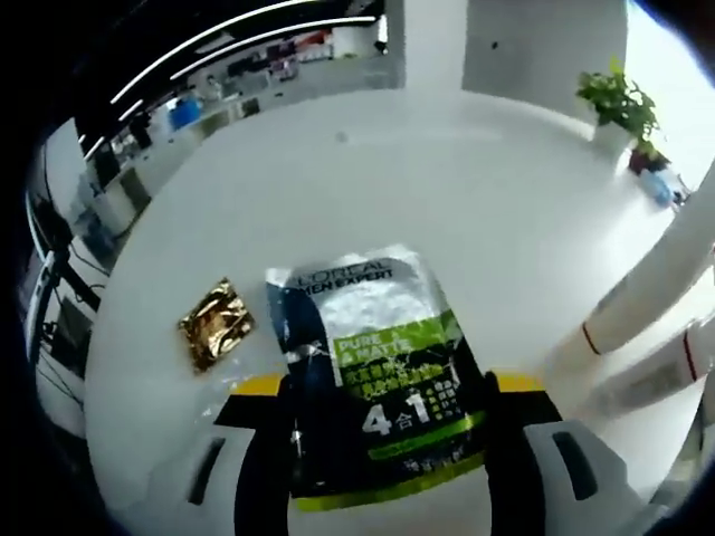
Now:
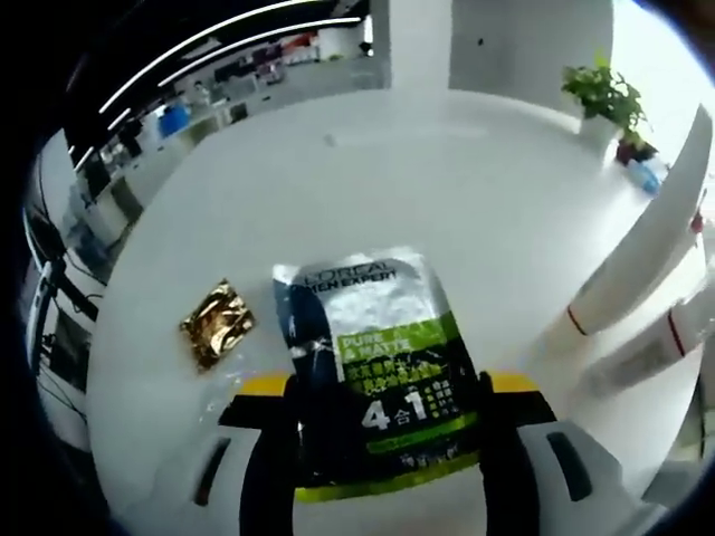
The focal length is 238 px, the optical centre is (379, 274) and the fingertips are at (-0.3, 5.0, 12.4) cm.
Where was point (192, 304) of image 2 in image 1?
[192, 302]
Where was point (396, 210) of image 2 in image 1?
[402, 210]
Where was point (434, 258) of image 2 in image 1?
[436, 261]
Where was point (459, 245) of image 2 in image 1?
[467, 250]
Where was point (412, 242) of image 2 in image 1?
[418, 245]
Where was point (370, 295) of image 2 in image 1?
[366, 295]
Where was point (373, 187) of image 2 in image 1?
[381, 186]
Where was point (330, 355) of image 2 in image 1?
[326, 360]
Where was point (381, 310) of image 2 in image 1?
[378, 310]
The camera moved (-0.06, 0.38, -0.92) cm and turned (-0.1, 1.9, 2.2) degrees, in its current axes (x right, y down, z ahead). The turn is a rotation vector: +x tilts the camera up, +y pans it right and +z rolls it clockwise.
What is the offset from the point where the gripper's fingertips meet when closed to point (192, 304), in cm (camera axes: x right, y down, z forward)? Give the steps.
Same point in image 1: (192, 302)
Lens distortion: noticeable, but triangulation still works here
Without the rotation = (192, 302) rotated by (0.1, -1.9, -2.2) degrees = (180, 310)
Disparity in x = 180 - 192 = -12 px
Pixels from centre = 180 - 379 = -199 px
Depth = (focal length × move right - pixels from centre × move ahead) / disparity = (238 × (-0.06) - (-199) × (-0.92)) / (-12) = (-14.28 - 183.08) / (-12) = -197.36 / (-12) = 16.4 cm
Right of the camera ≈ -16.9 cm
Down from the camera ≈ 2.7 cm
Offset = (right, down, depth) - fingertips = (-16.9, 2.7, 16.4) - (-0.3, 5.0, 12.4) = (-16.6, -2.3, 4.0) cm
Would the fingertips close on that exact spot? no
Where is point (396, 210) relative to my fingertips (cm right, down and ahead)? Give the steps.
Same point in image 1: (402, 210)
Lens distortion: small
Without the rotation = (402, 210) rotated by (0.1, -1.9, -2.2) degrees = (392, 209)
Disparity in x = 392 - 396 = -4 px, too small to triangulate
Estimated depth ≈ 21.5 cm
Right of the camera ≈ 1.5 cm
Down from the camera ≈ -6.0 cm
Offset = (right, down, depth) - fingertips = (1.5, -6.0, 21.5) - (-0.3, 5.0, 12.4) = (1.8, -11.0, 9.1) cm
Would the fingertips close on that exact spot? no
